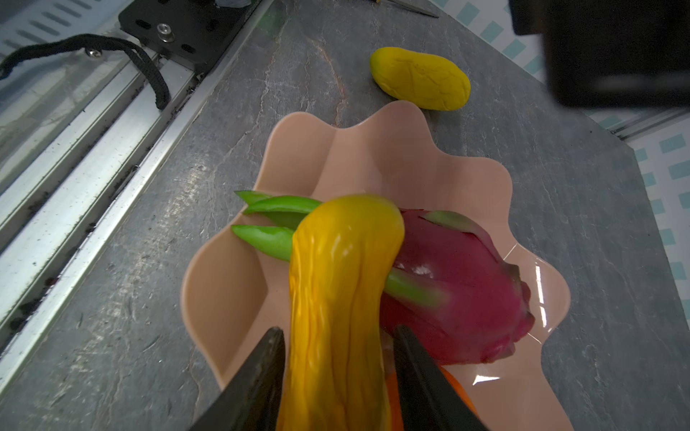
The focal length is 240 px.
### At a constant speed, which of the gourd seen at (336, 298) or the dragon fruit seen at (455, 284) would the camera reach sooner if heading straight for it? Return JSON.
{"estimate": "the gourd"}

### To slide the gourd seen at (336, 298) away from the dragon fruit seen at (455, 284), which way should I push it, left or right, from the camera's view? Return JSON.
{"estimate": "left"}

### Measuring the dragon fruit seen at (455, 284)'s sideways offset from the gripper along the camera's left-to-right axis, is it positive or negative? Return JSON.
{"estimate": "positive"}

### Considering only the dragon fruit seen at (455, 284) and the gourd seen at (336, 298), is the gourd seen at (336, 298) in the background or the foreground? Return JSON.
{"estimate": "the foreground"}

